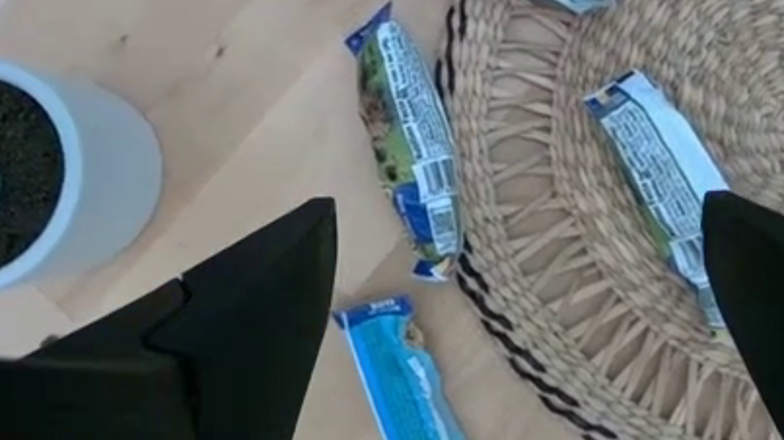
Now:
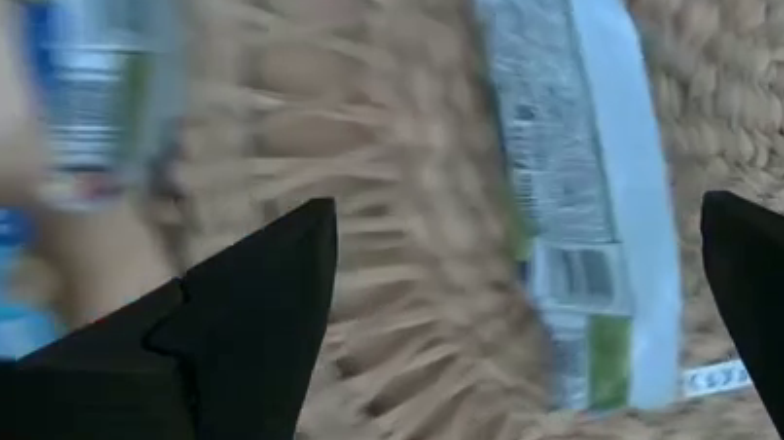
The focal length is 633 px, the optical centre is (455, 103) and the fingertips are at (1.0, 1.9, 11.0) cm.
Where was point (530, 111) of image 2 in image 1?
[647, 173]
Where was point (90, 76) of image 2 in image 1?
[440, 211]
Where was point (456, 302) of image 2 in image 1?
[639, 294]
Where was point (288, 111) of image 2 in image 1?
[521, 212]
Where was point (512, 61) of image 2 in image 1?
[631, 150]
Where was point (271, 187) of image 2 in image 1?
[522, 255]
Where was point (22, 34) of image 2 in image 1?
[394, 204]
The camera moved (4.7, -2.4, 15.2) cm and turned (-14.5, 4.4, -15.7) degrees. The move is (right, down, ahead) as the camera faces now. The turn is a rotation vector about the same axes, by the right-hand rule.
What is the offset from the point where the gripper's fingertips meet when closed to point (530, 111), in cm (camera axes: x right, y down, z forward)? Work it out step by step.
Match in image 1: (647, 173)
Lens distortion: small
Without the rotation = (647, 173) rotated by (14.5, -4.4, 15.7) degrees = (591, 56)
Shift in x = 591 - 530 = 61 px
Pixels from centre = 591 - 455 = 136 px
Depth = (focal length * move right - pixels from centre * move ahead) / shift = (633 * 4.7 - 136 * 15.2) / 61 = (2975.1 - 2067.2) / 61 = 907.9 / 61 = 14.9 cm
Right of the camera = (x - centre x) * depth / focal length = (530 - 455) * 14.9 / 633 = 1.8 cm
Down from the camera = (y - centre y) * depth / focal length = (111 - 103) * 14.9 / 633 = 0.2 cm
From the fingertips = (right, down, depth) - fingertips = (1.8, 0.2, 14.9) - (1.0, 1.9, 11.0) = (0.8, -1.7, 3.9) cm
Between the fingers? no
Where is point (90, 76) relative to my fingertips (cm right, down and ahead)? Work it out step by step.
Match in image 1: (440, 211)
Lens distortion: small
Without the rotation = (440, 211) rotated by (14.5, -4.4, 15.7) degrees = (385, 37)
Shift in x = 385 - 90 = 295 px
Pixels from centre = 385 - 455 = -70 px
Depth = (focal length * move right - pixels from centre * move ahead) / shift = (633 * 4.7 - (-70) * 15.2) / 295 = (2975.1 - (-1064)) / 295 = 4039.1 / 295 = 13.7 cm
Right of the camera = (x - centre x) * depth / focal length = (90 - 455) * 13.7 / 633 = -7.9 cm
Down from the camera = (y - centre y) * depth / focal length = (76 - 103) * 13.7 / 633 = -0.6 cm
From the fingertips = (right, down, depth) - fingertips = (-7.9, -0.6, 13.7) - (1.0, 1.9, 11.0) = (-8.9, -2.5, 2.7) cm
Between the fingers? no
